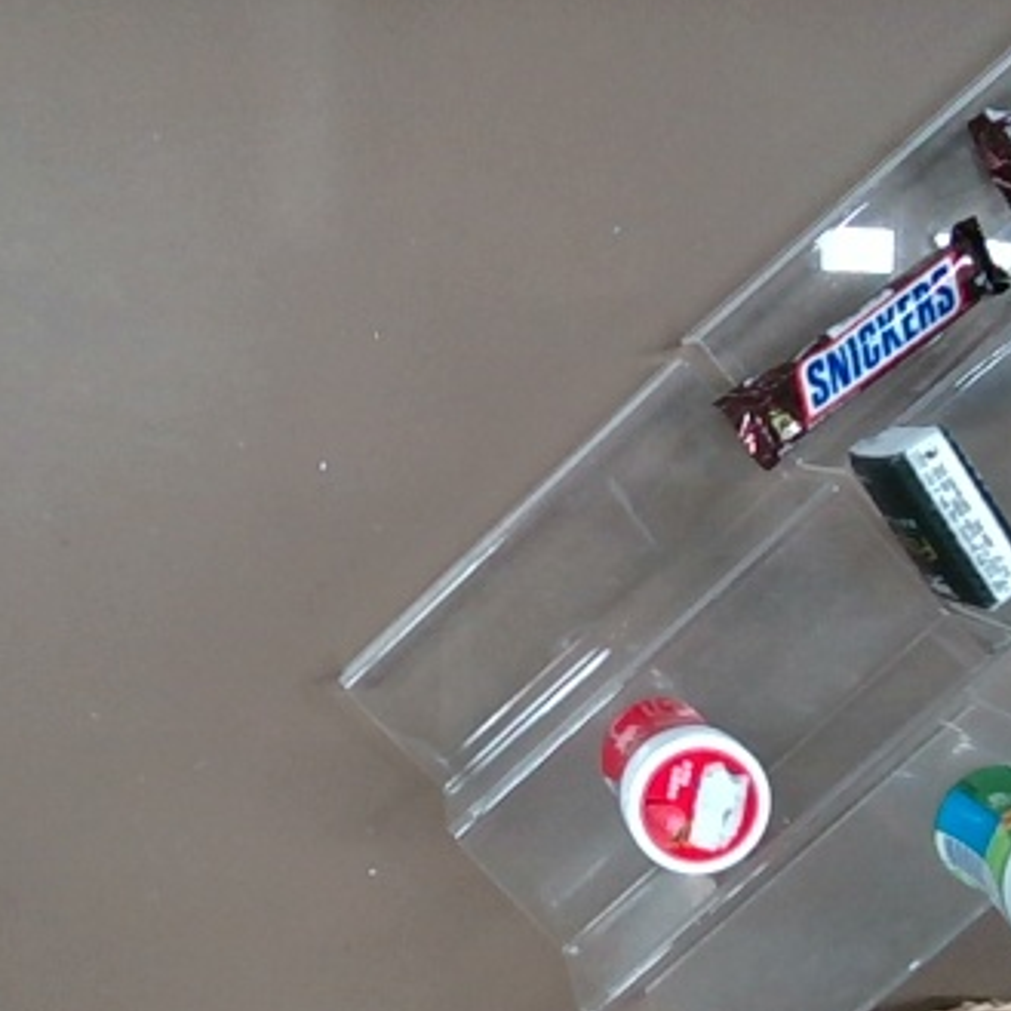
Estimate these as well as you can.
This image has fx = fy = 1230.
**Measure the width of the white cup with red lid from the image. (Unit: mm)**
45 mm

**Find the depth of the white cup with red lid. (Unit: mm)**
407 mm

